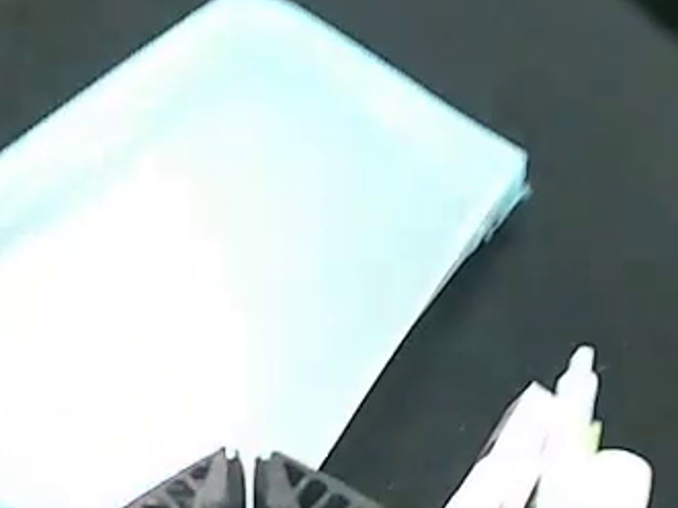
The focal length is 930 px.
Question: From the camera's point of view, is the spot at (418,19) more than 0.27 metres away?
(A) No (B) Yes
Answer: (B) Yes

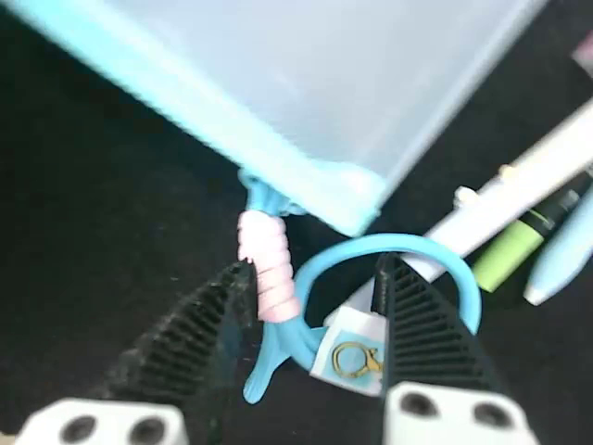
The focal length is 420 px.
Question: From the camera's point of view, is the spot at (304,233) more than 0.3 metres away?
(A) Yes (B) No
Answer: (B) No

